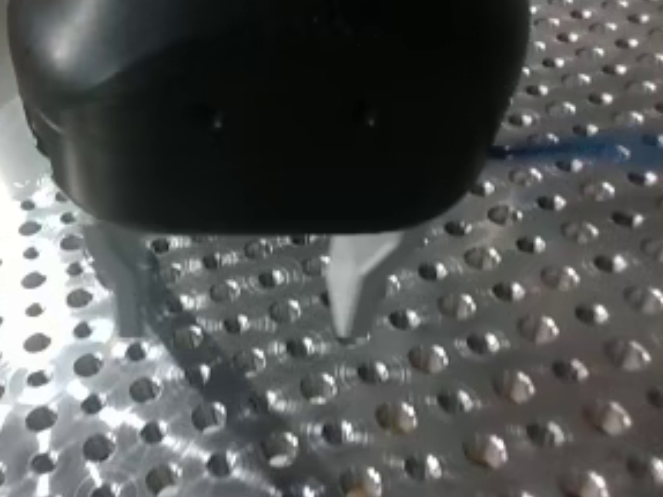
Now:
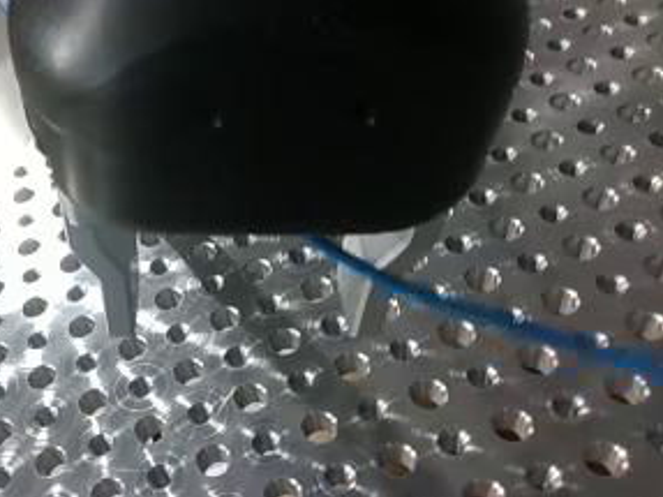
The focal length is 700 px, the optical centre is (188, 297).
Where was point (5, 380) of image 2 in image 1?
[1, 422]
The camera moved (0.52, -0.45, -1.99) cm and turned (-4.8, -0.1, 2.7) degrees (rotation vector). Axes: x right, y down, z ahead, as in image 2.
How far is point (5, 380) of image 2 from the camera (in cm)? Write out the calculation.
In image 1: (1, 422)
Lens distortion: small
Without the rotation = (1, 422) rotated by (4.8, 0.1, -2.7) degrees = (9, 371)
Disparity in y = 371 − 380 = -9 px, too small to triangulate
Estimated depth ≈ 21.2 cm
